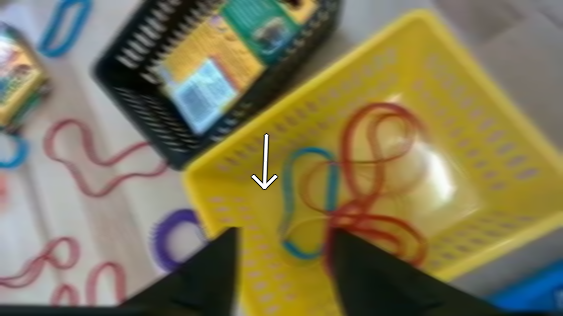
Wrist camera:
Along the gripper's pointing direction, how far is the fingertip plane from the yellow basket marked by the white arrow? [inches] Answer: 4.6 in
